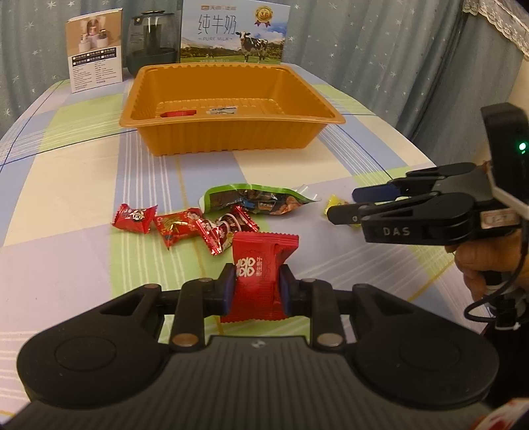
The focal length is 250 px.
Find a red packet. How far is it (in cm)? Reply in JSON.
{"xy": [260, 275], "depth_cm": 14.3}
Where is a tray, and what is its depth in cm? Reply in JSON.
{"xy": [231, 132], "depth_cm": 27.9}
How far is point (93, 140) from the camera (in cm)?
29.4
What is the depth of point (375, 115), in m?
0.503
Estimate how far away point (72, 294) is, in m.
0.152
